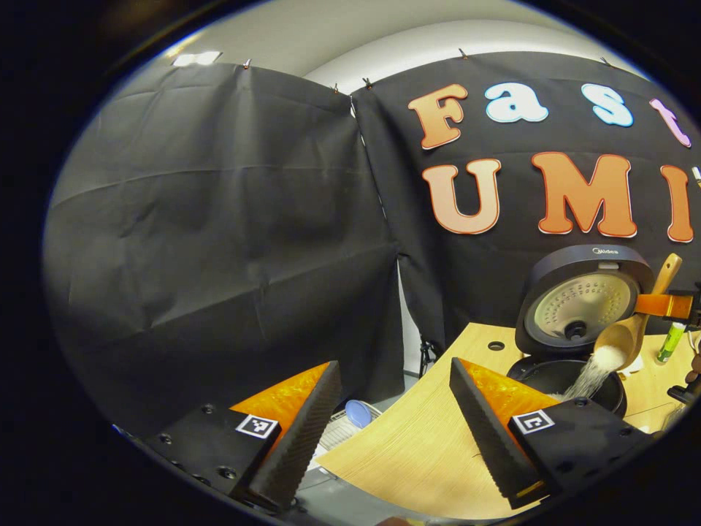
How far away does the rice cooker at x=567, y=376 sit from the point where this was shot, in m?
Looks like 0.240 m.

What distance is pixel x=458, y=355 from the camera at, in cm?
Around 61.2 cm.

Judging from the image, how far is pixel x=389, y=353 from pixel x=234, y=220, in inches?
40.2 in or so.

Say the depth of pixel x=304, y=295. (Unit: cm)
Pixel x=304, y=295 sits about 68.2 cm away.

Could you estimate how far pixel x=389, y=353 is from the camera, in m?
About 1.135 m from the camera.

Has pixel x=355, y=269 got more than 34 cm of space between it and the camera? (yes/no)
yes

